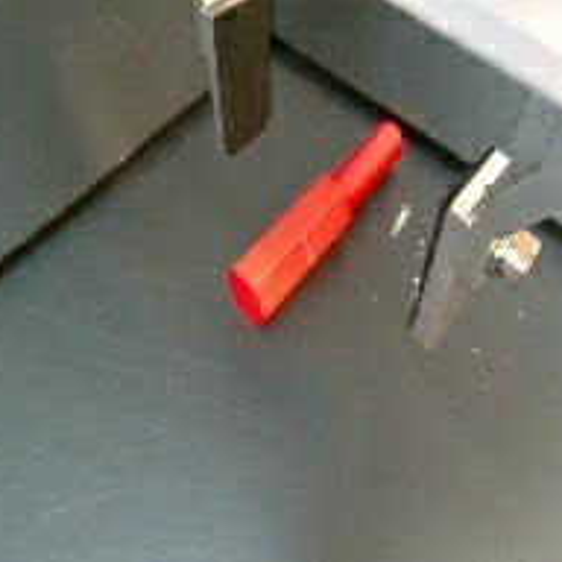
As for the spot at (226, 279) and the spot at (376, 33), the farther away is the spot at (376, 33).
The z-distance from the camera to the spot at (141, 461) is 163mm.
As the crow flies, the spot at (144, 387) to the spot at (560, 496) is 153mm.
